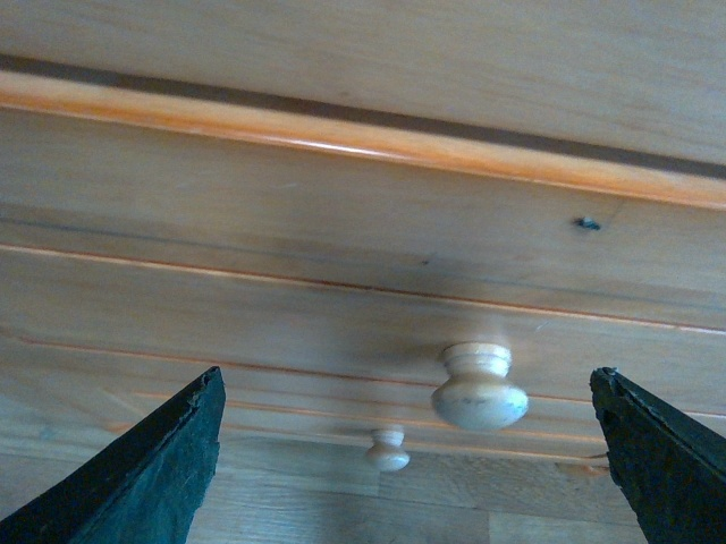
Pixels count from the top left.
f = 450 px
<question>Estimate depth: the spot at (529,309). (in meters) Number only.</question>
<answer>0.10</answer>
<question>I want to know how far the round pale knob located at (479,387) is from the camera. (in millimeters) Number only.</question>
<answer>111</answer>
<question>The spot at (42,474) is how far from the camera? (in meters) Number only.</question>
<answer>0.39</answer>
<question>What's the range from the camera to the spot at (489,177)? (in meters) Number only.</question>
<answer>0.06</answer>
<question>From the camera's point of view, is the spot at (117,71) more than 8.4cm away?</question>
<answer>No</answer>
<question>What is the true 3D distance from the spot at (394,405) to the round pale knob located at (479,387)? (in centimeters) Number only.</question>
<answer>8</answer>
